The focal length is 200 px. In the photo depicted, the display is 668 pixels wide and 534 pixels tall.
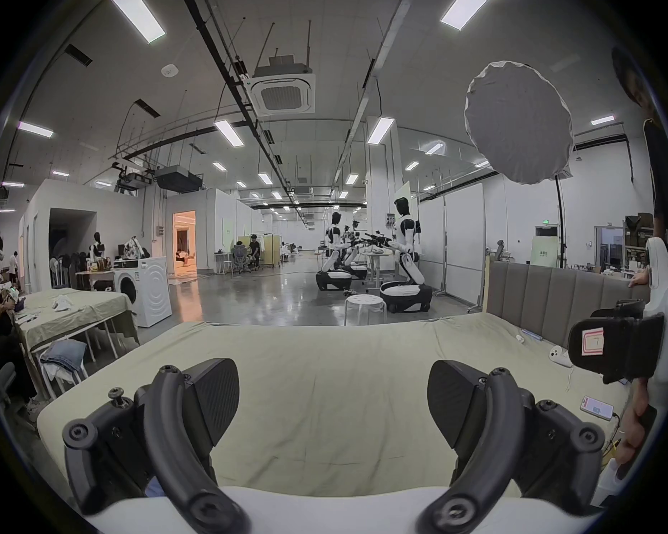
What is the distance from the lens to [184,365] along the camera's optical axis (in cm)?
58.1

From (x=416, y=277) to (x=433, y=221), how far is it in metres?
1.66

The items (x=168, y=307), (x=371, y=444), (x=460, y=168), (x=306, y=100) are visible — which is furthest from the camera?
(x=460, y=168)

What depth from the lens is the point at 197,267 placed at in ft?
21.14

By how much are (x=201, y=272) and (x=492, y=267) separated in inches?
315.51

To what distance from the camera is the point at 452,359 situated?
65.7 cm

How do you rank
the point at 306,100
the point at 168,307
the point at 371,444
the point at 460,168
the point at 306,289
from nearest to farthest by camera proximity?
the point at 371,444
the point at 168,307
the point at 306,100
the point at 306,289
the point at 460,168

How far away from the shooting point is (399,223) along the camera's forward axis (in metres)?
2.62

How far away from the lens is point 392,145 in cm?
589.0

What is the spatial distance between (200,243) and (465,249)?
25.656ft

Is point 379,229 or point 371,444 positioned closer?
point 371,444

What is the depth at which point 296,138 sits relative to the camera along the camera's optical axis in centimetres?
653.7

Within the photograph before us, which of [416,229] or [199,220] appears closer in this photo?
[416,229]

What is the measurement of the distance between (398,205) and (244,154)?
704.5cm

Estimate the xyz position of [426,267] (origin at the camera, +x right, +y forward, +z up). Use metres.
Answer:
(1.970, 4.061, -0.017)

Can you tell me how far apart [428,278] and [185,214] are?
833.6cm

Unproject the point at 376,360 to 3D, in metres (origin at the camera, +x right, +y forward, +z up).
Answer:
(0.162, 0.718, -0.358)

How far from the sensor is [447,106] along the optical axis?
411.0 cm

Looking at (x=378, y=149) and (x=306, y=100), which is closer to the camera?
(x=306, y=100)

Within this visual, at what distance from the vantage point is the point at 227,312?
107.04 inches

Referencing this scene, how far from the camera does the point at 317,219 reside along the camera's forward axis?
7889 millimetres

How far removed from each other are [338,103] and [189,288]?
6565 mm

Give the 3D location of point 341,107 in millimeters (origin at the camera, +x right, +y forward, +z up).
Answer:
(223, 4955, 4869)
